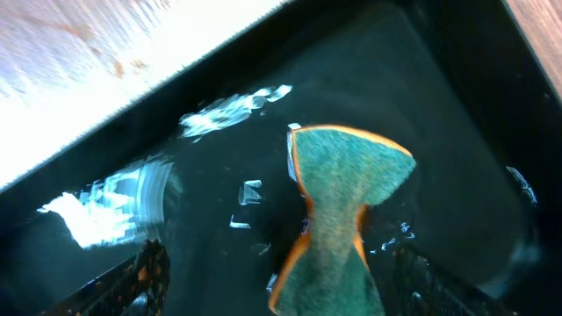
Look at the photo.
How much is the distance from the black tray at pixel (457, 104) to the sponge at pixel (352, 175)? Reply in plain English.
Answer: Going straight from the black tray at pixel (457, 104) to the sponge at pixel (352, 175) covers 8.4 cm.
distance from camera to the sponge at pixel (352, 175)? Reply in plain English.
Answer: Relative to the camera, the sponge at pixel (352, 175) sits at a depth of 12.4 cm.
The black tray at pixel (457, 104) is how far from the camera? Reply in plain English.
Answer: The distance from the camera to the black tray at pixel (457, 104) is 15.8 cm.
Distance of pixel (505, 252) from the lens? Reply in plain English.
Answer: The distance from the camera to pixel (505, 252) is 16.3 cm.
Give me the depth of pixel (226, 275). Reply in plain English.
Answer: As far as I can tell, pixel (226, 275) is 15.3 cm from the camera.
How far away from the viewer does pixel (154, 26) sit? Reply in plain English.
Answer: In this image, the depth of pixel (154, 26) is roughly 14.8 cm.
Length of the straight line joining pixel (170, 180) and pixel (220, 257)? Reply in plain English.
Answer: Straight-line distance, pixel (170, 180) to pixel (220, 257): 4.9 cm.
What depth would a depth sensor at the camera report for pixel (220, 257)? Reply in plain English.
Answer: The z-distance from the camera to pixel (220, 257) is 15.3 cm.
